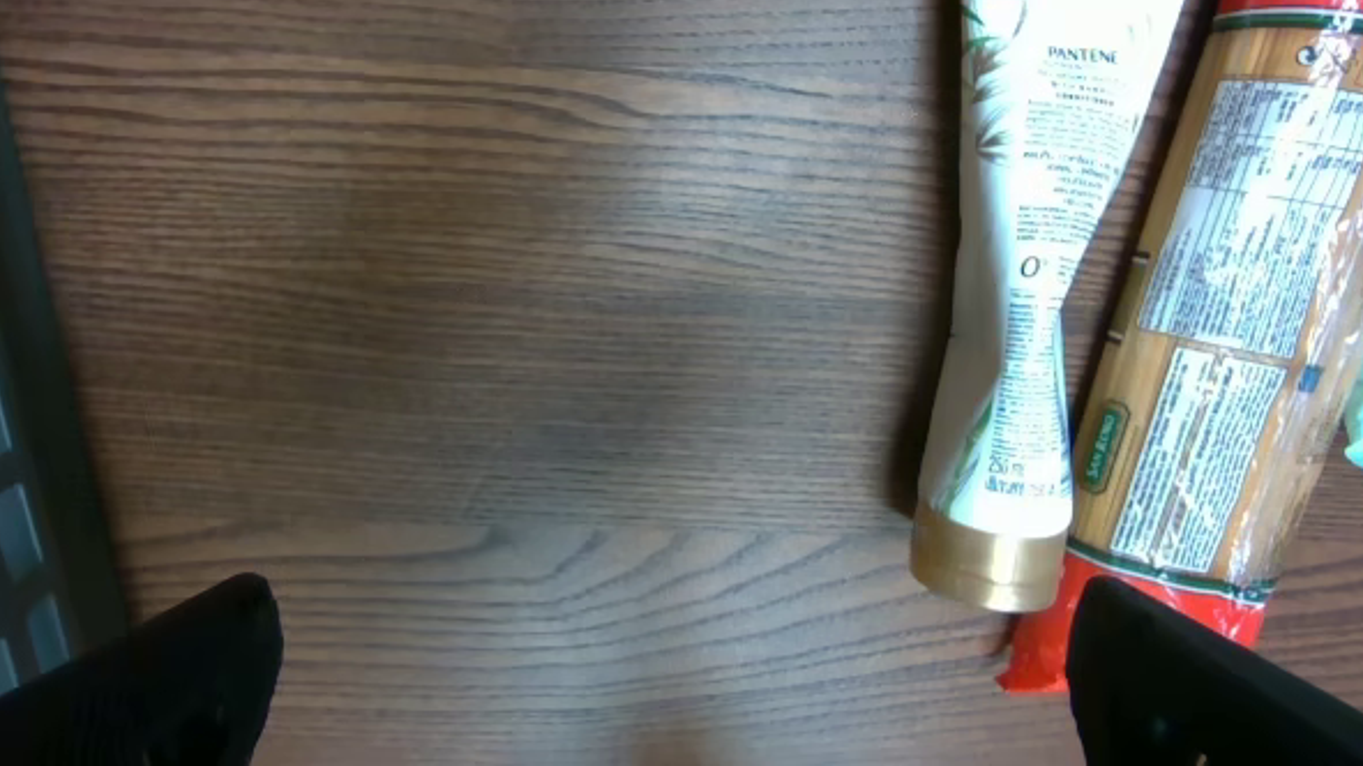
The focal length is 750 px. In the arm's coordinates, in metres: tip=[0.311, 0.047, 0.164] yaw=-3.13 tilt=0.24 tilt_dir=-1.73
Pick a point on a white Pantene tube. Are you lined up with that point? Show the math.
White Pantene tube: at (1071, 1)
Spot straight below the gripper: (639, 342)
Offset right in the image ≈ 0.126 m
Offset up in the image ≈ 0.109 m
Image right, in the arm's axes = (cos(yaw), sin(yaw)) = (cos(-3.13), sin(-3.13)) = (-1.000, -0.012)
Image up, in the arm's axes = (-sin(yaw), cos(yaw)) = (0.012, -1.000)
Move = offset right × image right + offset up × image up = 0.126 × (-1.000, -0.012) + 0.109 × (0.012, -1.000) = (-0.125, -0.111) m
Target = tip + move = (0.311, 0.047) + (-0.125, -0.111) = (0.186, -0.064) m
Distance to move = √((-0.125)² + (-0.111)²) = 0.167 m
Lined up (within 0.02 m)? 0.167 ≥ 0.02, so no
